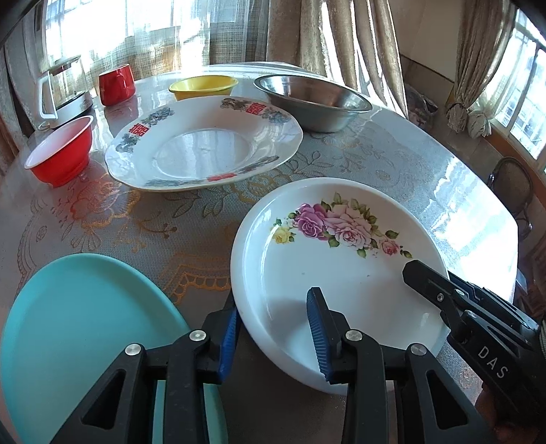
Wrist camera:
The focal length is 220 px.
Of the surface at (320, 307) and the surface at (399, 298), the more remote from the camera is the surface at (399, 298).
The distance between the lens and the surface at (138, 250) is 136 mm.
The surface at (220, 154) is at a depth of 216 mm.
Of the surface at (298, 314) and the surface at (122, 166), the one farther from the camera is the surface at (122, 166).
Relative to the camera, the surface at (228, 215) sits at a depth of 165 mm.
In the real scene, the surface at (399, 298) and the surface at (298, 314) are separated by 73 mm, point to point.
